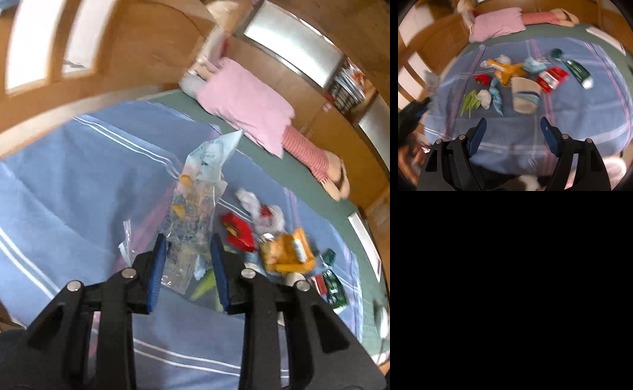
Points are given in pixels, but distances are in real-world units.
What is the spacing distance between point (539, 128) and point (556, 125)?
4.3 cm

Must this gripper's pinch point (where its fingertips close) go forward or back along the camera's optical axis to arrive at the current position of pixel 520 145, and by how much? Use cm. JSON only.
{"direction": "forward", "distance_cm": 6.4}

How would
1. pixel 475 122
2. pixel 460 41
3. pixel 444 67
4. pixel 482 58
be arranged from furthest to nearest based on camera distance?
pixel 460 41
pixel 444 67
pixel 482 58
pixel 475 122

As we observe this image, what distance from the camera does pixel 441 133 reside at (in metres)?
0.258

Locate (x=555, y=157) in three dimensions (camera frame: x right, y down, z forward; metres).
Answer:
(0.096, 0.144, 0.157)

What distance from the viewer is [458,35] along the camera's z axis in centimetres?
65.2

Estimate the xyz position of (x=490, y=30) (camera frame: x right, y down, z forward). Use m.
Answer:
(-0.219, -0.596, 0.644)

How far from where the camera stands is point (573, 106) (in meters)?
0.213

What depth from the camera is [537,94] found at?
0.785ft

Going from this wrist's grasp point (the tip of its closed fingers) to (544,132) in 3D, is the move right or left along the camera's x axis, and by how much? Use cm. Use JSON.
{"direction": "right", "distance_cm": 3.3}

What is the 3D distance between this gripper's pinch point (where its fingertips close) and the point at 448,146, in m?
0.096

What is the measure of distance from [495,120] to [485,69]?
269 millimetres

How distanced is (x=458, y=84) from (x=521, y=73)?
13.16 inches

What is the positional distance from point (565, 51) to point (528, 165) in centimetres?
47.2

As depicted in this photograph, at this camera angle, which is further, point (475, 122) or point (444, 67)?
point (444, 67)

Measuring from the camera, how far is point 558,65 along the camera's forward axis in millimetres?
309

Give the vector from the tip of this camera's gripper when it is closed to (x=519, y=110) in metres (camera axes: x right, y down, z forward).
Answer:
(0.013, 0.001, 0.101)

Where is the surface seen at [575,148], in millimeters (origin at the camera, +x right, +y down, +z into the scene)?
(52, 45, 54)

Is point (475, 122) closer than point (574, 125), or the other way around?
point (574, 125)

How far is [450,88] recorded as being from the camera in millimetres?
402

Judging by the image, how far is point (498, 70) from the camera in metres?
0.278

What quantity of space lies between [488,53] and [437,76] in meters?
0.434

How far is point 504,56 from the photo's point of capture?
32.7 cm

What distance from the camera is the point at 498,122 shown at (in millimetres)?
243

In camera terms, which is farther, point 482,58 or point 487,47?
point 487,47

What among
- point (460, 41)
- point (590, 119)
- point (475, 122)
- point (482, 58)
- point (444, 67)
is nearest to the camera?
point (590, 119)

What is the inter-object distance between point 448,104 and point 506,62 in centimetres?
31.4
